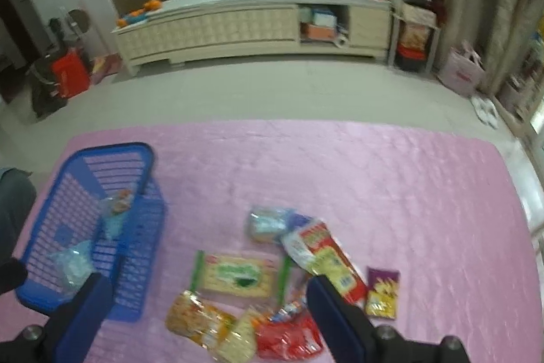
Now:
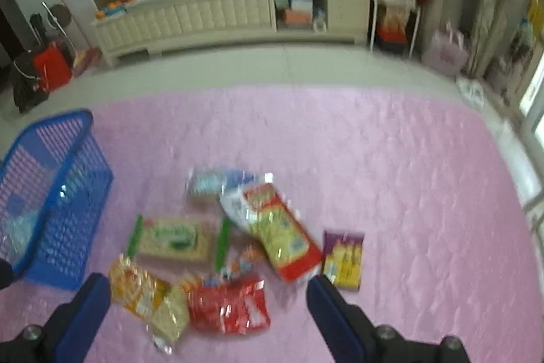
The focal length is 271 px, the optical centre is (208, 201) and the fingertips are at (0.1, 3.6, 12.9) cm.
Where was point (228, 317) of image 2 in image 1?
[289, 346]
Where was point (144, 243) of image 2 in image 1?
[208, 279]
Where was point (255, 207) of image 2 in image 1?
[311, 247]
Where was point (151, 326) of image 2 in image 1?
[218, 355]
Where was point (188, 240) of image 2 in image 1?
[253, 278]
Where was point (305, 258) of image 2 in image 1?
[352, 293]
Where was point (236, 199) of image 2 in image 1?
[295, 240]
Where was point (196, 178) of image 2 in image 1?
[256, 217]
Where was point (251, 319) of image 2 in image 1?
[308, 346]
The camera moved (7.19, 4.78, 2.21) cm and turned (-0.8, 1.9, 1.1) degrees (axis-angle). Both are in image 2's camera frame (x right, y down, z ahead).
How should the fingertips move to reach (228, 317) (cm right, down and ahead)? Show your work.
Match in image 1: (289, 346)
Lens distortion: too large to triangulate
Depth: about 26.2 cm
Right of the camera: about 2.0 cm
Down from the camera: about 12.0 cm
From the fingertips = (right, down, depth) - fingertips = (2.0, 12.0, 26.2) - (0.1, 3.6, 12.9) = (1.9, 8.4, 13.3) cm
Is that point where the fingertips would close? no
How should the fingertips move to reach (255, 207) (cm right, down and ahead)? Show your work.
Match in image 1: (311, 247)
Lens distortion: too large to triangulate
Depth: about 32.2 cm
Right of the camera = (x - centre x) * depth / focal length = (255 - 208) * 32.2 / 271 = 5.6 cm
Down from the camera = (y - centre y) * depth / focal length = (207 - 201) * 32.2 / 271 = 0.7 cm
From the fingertips = (right, down, depth) - fingertips = (5.6, 0.7, 32.2) - (0.1, 3.6, 12.9) = (5.5, -2.9, 19.3) cm
Is that point where the fingertips would close? no
